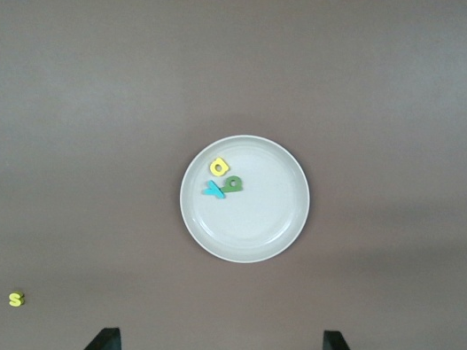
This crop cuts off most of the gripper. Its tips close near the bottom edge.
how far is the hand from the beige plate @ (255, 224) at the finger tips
Around 39.3 cm.

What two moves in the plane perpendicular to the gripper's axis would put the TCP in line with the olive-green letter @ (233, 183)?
Left by 0.8 cm, then up by 6.2 cm.

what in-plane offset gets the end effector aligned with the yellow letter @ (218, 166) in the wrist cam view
Left by 3.1 cm, then up by 8.9 cm.

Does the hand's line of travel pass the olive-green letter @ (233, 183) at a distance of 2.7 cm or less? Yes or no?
No.

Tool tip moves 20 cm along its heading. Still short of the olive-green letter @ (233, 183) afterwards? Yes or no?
Yes.

